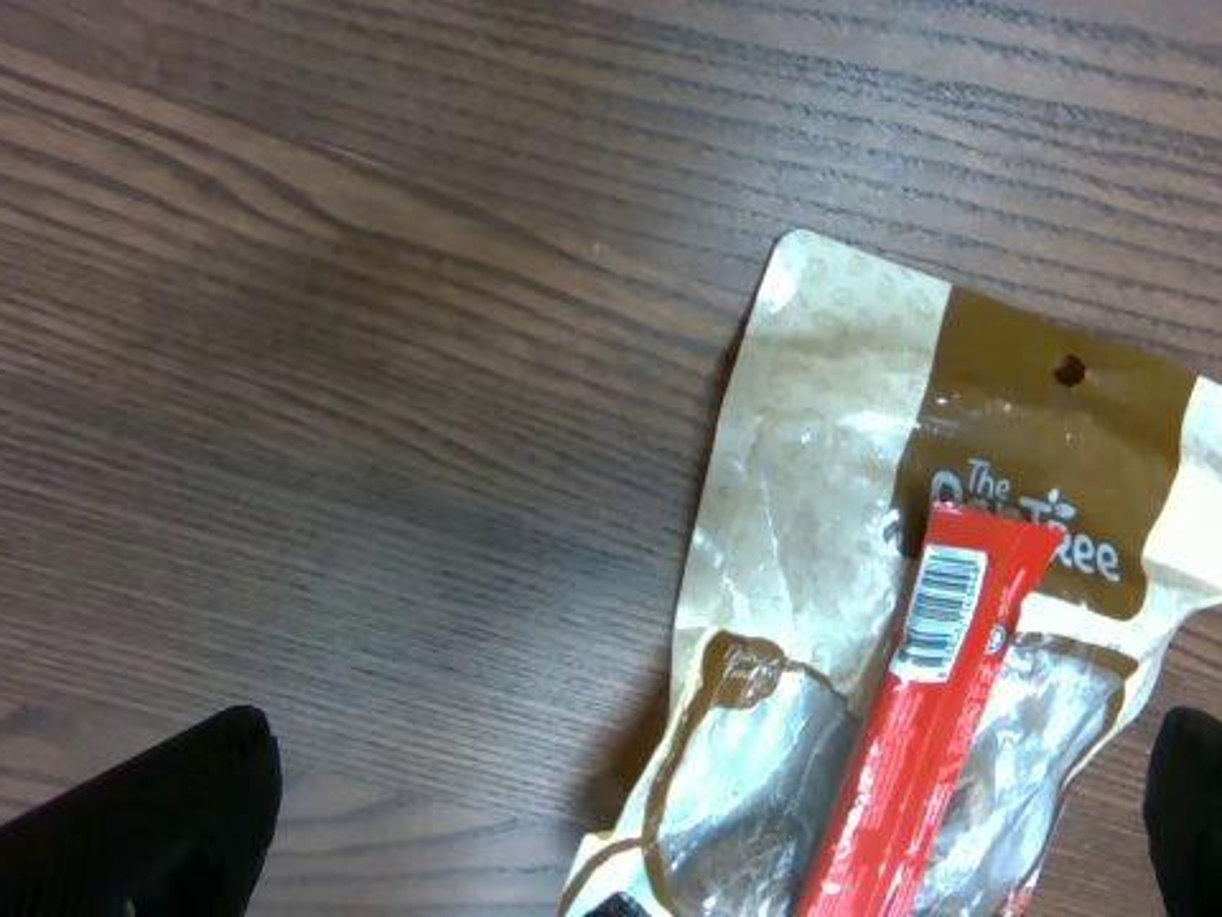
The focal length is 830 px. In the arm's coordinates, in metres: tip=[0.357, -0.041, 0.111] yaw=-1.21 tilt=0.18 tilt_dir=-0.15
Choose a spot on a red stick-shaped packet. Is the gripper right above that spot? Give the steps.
Red stick-shaped packet: pixel (989, 551)
Where the gripper would land: (657, 454)
Offset right in the picture ≈ 0.076 m
Offset up in the picture ≈ -0.015 m
Picture right, in the arm's axes = (cos(yaw), sin(yaw)) = (cos(-1.21), sin(-1.21)) = (0.353, -0.936)
Picture up, in the arm's axes = (-sin(yaw), cos(yaw)) = (0.936, 0.353)
Move = offset right × picture right + offset up × picture up = 0.076 × (0.353, -0.936) + (-0.015) × (0.936, 0.353) = (0.013, -0.076) m
Target = tip + move = (0.357, -0.041) + (0.013, -0.076) = (0.370, -0.117) m
Distance to move = √(0.013² + (-0.076)²) = 0.077 m
Lined up (within 0.02 m)? 0.077 ≥ 0.02, so no
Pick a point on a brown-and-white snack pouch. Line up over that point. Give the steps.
Brown-and-white snack pouch: pixel (915, 396)
Where the gripper would land: (657, 454)
Offset right in the picture ≈ 0.062 m
Offset up in the picture ≈ 0.017 m
Picture right, in the arm's axes = (cos(yaw), sin(yaw)) = (cos(-1.21), sin(-1.21)) = (0.353, -0.936)
Picture up, in the arm's axes = (-sin(yaw), cos(yaw)) = (0.936, 0.353)
Move = offset right × picture right + offset up × picture up = 0.062 × (0.353, -0.936) + 0.017 × (0.936, 0.353) = (0.038, -0.052) m
Target = tip + move = (0.357, -0.041) + (0.038, -0.052) = (0.395, -0.093) m
Distance to move = √(0.038² + (-0.052)²) = 0.064 m
Already lined up (within 0.02 m)? 0.064 ≥ 0.02, so no
